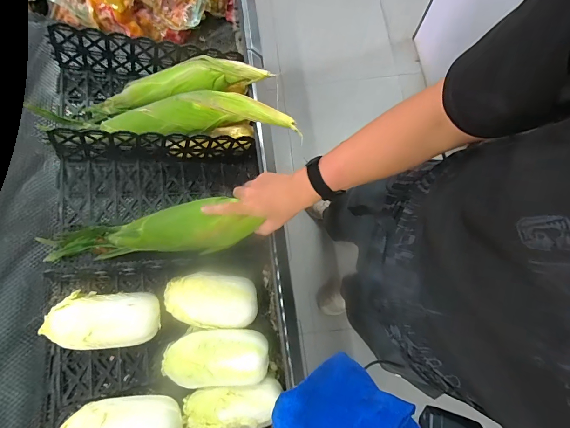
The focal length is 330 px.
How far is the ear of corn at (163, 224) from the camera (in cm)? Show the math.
Edge pixels: (55, 261), (249, 216)
Actual span ≈ 36.0 cm
Span in pixels = √((249 − 55)² + (261 − 216)²) = 199 px
Depth = focal length × actual span / span in pixels = 330 × 36.0 / 199 = 59.7 cm
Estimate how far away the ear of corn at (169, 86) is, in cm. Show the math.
Edge pixels: (88, 110), (274, 75)
Actual span ≈ 38.1 cm
Span in pixels = √((274 − 88)² + (110 − 75)²) = 189 px
Depth = focal length × actual span / span in pixels = 330 × 38.1 / 189 = 66.5 cm
